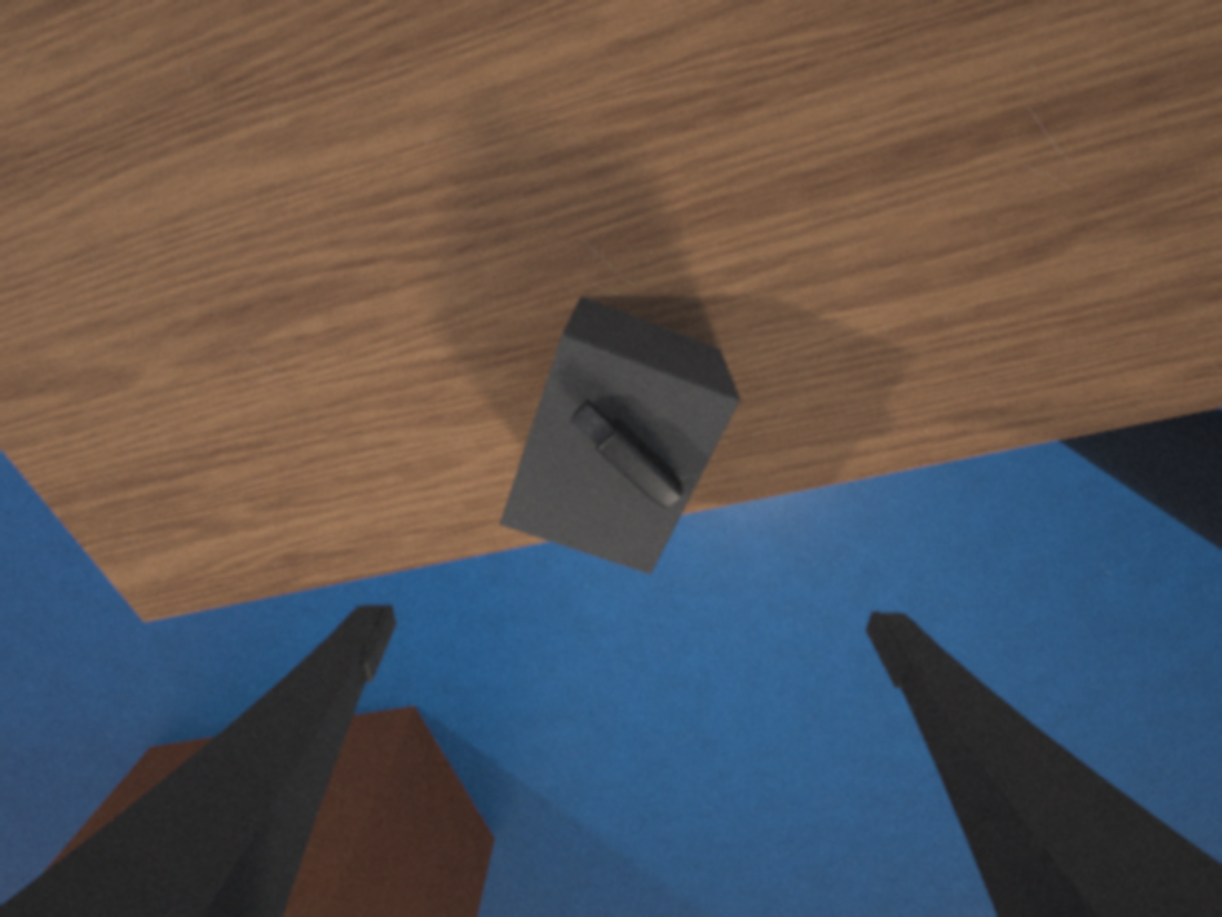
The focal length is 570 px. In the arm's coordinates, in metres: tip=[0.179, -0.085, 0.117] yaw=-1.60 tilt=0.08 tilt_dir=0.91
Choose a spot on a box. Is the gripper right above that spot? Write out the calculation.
Box: at (640, 392)
Where the gripper would land: (637, 480)
Error right in the image: about -0.001 m
Error up in the image: about 0.025 m
Image right, in the arm's axes = (cos(yaw), sin(yaw)) = (cos(-1.60), sin(-1.60)) = (-0.029, -1.000)
Image up, in the arm's axes = (-sin(yaw), cos(yaw)) = (1.000, -0.029)
Move = error right * image right + error up * image up = -0.001 * (-0.029, -1.000) + 0.025 * (1.000, -0.029) = (0.025, 0.000) m
Goal = tip + move = (0.179, -0.085) + (0.025, 0.000) = (0.204, -0.085) m
Distance to move = sqrt(0.025^2 + 0.000^2) = 0.025 m
Lined up (within 0.02 m)? 0.025 >= 0.02, so no
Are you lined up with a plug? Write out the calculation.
Plug: at (629, 455)
Where the gripper would land: (637, 480)
Error right in the image: about -0.003 m
Error up in the image: about 0.009 m
Image right, in the arm's axes = (cos(yaw), sin(yaw)) = (cos(-1.60), sin(-1.60)) = (-0.029, -1.000)
Image up, in the arm's axes = (-sin(yaw), cos(yaw)) = (1.000, -0.029)
Move = error right * image right + error up * image up = -0.003 * (-0.029, -1.000) + 0.009 * (1.000, -0.029) = (0.009, 0.003) m
Goal = tip + move = (0.179, -0.085) + (0.009, 0.003) = (0.188, -0.082) m
Distance to move = sqrt(0.009^2 + 0.003^2) = 0.009 m
Lined up (within 0.02 m)? 0.009 < 0.02, so yes
